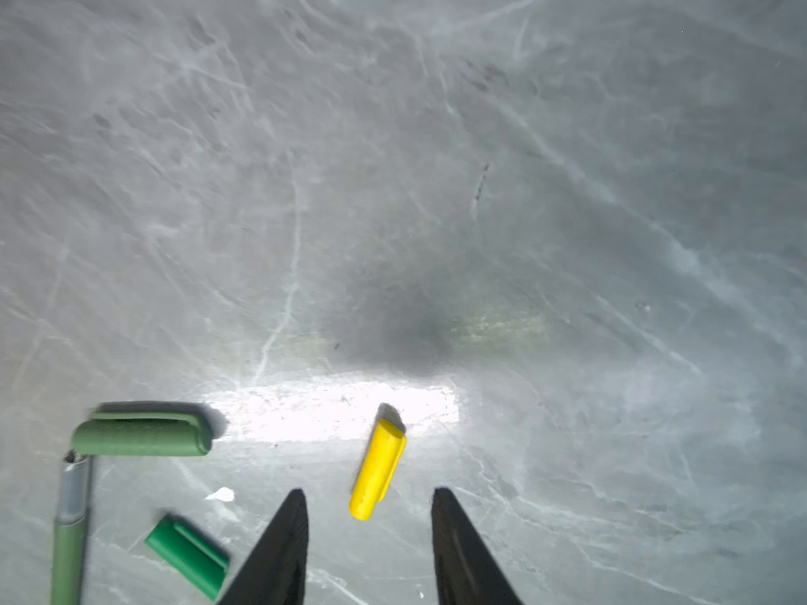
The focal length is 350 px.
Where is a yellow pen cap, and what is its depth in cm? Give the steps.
Location: (379, 468)
Endpoints: (357, 518), (395, 426)
Size in the image = √((395 − 357)² + (518 − 426)²) = 100 px
Real size ≈ 4.2 cm
Depth = focal length × real size ÷ size in the image = 350 × 4.2 ÷ 100 = 14.7 cm
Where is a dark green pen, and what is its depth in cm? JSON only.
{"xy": [67, 546], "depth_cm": 16.5}
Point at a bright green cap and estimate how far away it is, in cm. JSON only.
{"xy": [187, 557], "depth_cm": 16.4}
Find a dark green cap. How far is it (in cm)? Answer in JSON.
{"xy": [143, 433], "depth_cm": 15.2}
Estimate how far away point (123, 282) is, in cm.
15.0
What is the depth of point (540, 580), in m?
0.17
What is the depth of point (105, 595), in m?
0.18
